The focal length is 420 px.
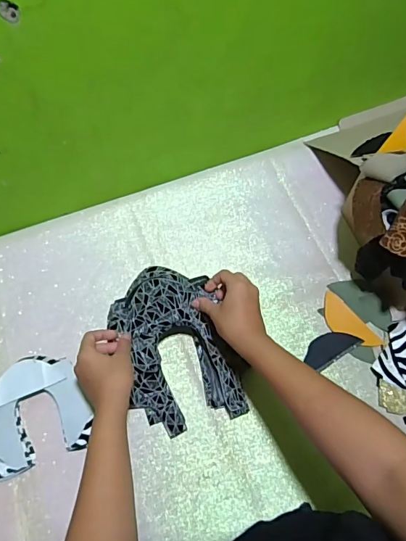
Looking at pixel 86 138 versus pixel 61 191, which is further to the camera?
pixel 61 191

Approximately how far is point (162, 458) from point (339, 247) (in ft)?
1.386

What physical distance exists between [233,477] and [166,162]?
1.627 feet

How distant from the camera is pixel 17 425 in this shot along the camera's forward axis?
570 mm

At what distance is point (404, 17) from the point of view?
2.125ft

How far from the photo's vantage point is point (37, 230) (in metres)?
0.720

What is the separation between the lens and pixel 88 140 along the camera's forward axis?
2.015 ft

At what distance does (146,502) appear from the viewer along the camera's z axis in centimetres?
53.2

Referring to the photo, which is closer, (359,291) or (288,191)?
(359,291)

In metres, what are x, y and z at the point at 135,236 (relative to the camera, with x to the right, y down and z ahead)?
(-0.114, -0.056, 0.710)

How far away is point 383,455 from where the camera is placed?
34.9 cm

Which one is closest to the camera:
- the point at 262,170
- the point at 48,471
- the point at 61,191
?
the point at 48,471

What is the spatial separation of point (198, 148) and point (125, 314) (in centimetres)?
31.5

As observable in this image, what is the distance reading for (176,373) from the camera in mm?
608

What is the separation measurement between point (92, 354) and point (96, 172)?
310mm

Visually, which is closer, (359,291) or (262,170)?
(359,291)

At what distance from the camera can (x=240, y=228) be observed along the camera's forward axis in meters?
0.713

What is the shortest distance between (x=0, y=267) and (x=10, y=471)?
1.041ft

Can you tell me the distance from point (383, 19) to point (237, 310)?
18.96 inches

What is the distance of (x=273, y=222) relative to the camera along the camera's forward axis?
28.24 inches

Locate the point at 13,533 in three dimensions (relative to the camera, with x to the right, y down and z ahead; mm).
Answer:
(-245, 339, 521)

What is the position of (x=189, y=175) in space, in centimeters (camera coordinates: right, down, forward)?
(-2.5, -16.8, 75.8)

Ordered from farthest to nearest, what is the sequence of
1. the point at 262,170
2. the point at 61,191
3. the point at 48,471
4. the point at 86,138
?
the point at 262,170
the point at 61,191
the point at 86,138
the point at 48,471
